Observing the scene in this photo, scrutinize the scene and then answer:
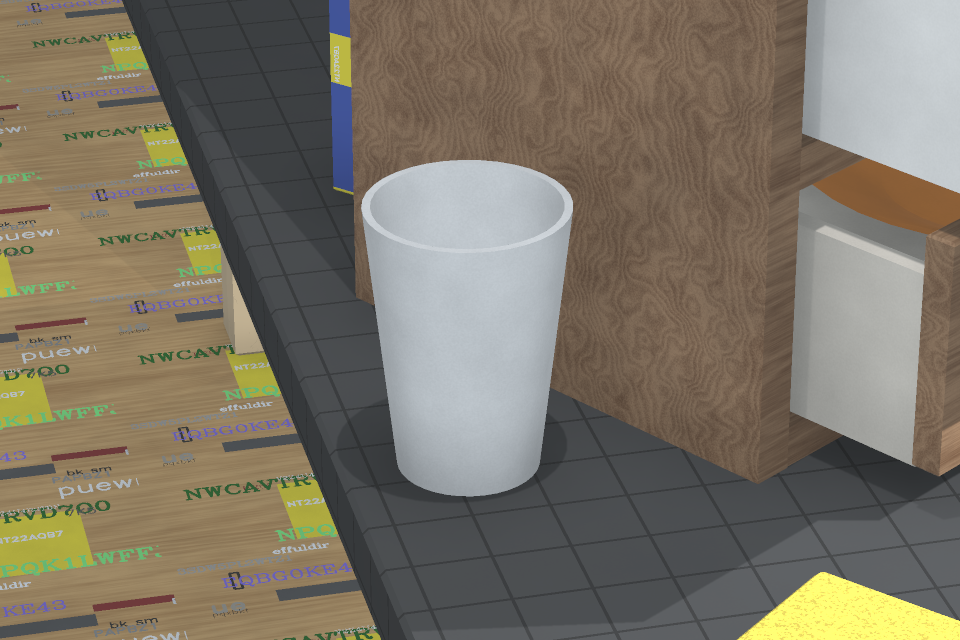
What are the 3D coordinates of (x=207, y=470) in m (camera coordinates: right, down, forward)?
(-0.225, 0.124, 2.916)

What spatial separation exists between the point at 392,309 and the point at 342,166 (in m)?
0.251

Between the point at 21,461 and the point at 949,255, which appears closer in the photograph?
the point at 949,255

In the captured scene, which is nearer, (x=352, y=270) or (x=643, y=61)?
(x=643, y=61)

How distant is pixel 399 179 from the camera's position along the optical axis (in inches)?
48.96

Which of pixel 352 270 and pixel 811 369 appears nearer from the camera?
pixel 811 369

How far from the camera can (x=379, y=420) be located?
1.295m

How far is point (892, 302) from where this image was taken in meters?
1.213

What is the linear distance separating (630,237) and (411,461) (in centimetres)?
11.2

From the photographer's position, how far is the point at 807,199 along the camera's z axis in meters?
1.415

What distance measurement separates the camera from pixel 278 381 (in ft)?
4.510

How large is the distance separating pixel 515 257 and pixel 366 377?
0.481 feet

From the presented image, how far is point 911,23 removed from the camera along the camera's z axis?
1164mm

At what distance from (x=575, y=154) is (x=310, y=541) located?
5.184 feet

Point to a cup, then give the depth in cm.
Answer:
(467,317), 120.4 cm

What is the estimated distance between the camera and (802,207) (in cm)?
140.9

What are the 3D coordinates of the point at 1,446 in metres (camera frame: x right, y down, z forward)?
(-0.401, 0.106, 2.952)

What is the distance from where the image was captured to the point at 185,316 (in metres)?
3.158
